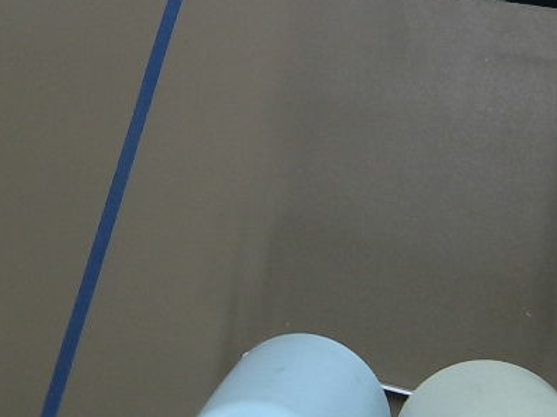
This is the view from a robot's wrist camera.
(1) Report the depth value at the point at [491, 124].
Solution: approx. 36.8 cm
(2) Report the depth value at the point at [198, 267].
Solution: approx. 38.6 cm
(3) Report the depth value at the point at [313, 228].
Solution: approx. 37.7 cm
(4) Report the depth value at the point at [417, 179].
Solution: approx. 37.1 cm
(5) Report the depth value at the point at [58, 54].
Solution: approx. 43.0 cm
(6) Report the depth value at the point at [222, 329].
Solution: approx. 37.6 cm
